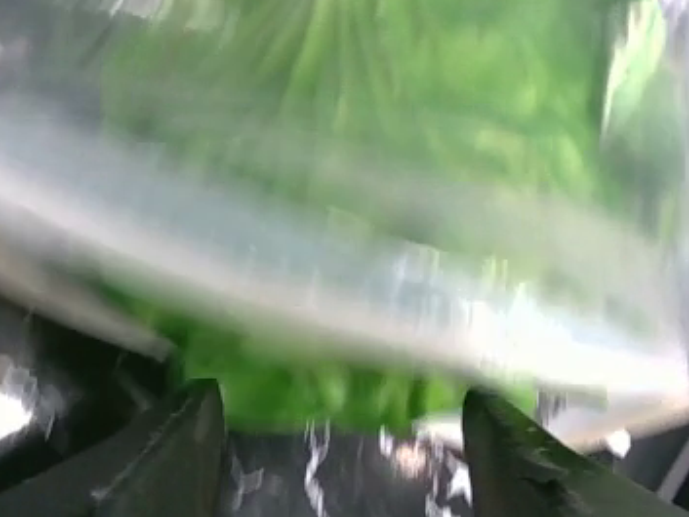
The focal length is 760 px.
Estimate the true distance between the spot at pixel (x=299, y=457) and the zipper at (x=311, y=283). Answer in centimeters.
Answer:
10.5
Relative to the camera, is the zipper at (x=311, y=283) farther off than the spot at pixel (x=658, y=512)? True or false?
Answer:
true
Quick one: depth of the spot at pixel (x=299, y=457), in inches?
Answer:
7.8
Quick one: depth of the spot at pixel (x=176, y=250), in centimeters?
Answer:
10.1
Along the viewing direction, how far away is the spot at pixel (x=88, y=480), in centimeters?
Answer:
9.2
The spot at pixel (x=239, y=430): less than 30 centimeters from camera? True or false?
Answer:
true
